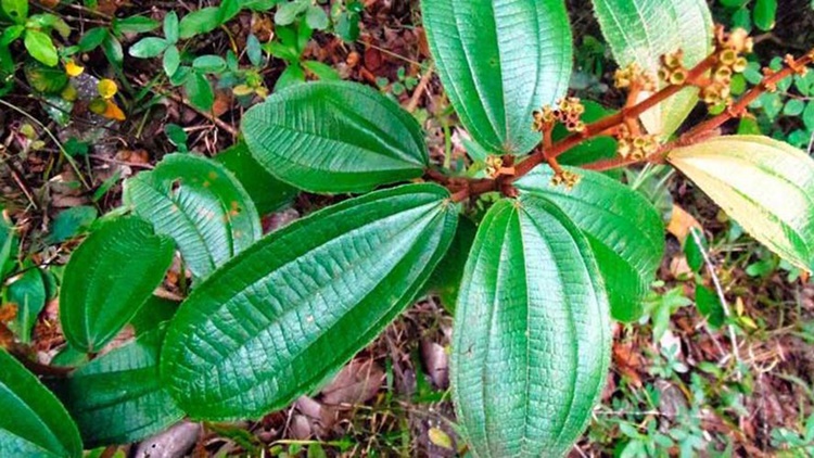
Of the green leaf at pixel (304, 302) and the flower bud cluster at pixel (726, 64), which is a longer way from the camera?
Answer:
The green leaf
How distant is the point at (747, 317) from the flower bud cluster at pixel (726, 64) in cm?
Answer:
38.8cm
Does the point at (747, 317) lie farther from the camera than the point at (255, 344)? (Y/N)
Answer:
Y
